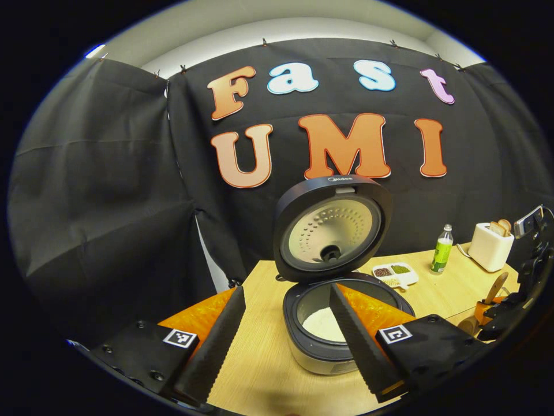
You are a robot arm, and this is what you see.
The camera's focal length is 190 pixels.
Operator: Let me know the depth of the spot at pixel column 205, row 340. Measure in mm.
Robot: 65mm.
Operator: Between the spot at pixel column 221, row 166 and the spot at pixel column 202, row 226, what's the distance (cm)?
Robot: 40.6cm.
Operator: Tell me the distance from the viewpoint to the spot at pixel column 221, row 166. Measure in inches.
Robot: 33.8in.
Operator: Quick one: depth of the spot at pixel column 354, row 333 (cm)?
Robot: 7.7cm.
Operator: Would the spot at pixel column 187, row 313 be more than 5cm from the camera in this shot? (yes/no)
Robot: Yes.
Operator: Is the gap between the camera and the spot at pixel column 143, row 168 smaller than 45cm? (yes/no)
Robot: No.
